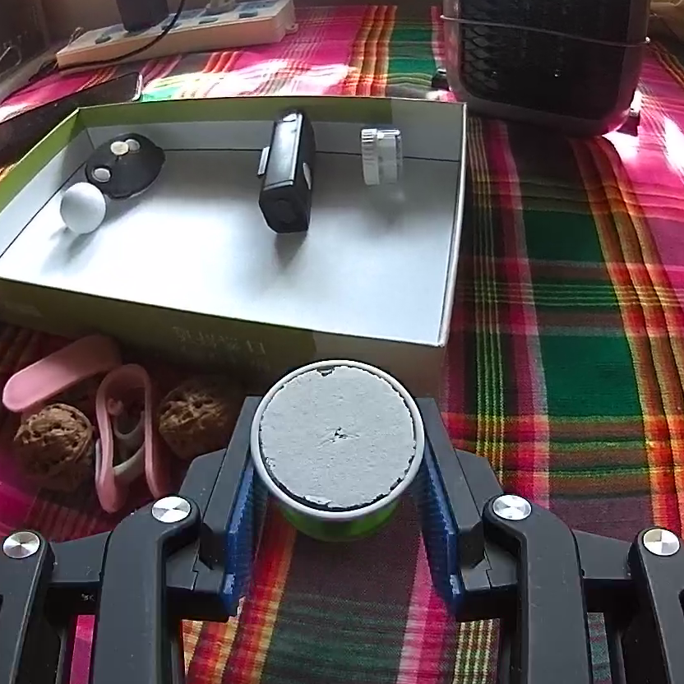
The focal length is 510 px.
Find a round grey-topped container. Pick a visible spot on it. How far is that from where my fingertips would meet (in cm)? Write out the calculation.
Where the fingertips would meet: at (338, 424), depth ≈ 12.9 cm
Round grey-topped container: at (335, 432), depth ≈ 9.5 cm
Ahead = object depth − fingertip depth = 9.5 − 12.9 = -3.4 cm
Right of the fingertips ≈ -0.1 cm
Down from the fingertips ≈ -0.8 cm
Total distance = √(ahead² + right² + down²) = √((-3.4)² + (-0.1)² + (-0.8)²) = 3.5 cm
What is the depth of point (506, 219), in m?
0.224
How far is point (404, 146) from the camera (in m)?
0.255
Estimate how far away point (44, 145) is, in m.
0.261
